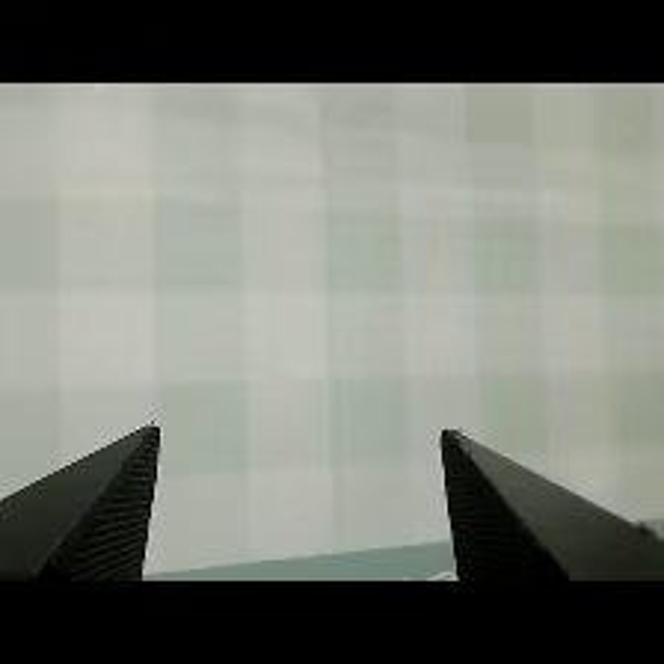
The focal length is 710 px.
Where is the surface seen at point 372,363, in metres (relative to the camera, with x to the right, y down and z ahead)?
(0.029, 0.009, 0.329)

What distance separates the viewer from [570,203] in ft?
1.206

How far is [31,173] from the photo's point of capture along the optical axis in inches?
11.41

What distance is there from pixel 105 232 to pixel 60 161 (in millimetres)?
34

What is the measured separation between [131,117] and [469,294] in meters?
0.176

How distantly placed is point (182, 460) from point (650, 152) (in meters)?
0.294

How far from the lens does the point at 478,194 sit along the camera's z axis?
352 mm

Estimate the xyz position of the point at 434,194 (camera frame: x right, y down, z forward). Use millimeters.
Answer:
(60, -72, 345)

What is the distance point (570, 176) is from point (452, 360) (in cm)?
11.9

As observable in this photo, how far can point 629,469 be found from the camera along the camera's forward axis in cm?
36.9

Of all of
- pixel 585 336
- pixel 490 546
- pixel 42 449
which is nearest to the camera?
pixel 490 546

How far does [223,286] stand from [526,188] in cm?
16.4

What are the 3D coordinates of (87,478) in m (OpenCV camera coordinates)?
(-0.030, 0.019, 0.097)

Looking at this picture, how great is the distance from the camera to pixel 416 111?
0.344 m

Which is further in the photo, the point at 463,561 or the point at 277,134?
the point at 277,134

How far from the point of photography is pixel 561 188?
1.202 feet

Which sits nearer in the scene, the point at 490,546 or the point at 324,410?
the point at 490,546

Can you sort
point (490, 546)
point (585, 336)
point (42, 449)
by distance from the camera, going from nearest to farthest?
point (490, 546)
point (42, 449)
point (585, 336)

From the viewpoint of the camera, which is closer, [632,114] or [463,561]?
[463,561]

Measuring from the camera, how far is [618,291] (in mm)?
373

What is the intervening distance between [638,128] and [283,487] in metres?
0.269

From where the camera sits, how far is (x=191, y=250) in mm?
308

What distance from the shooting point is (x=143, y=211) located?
303 mm
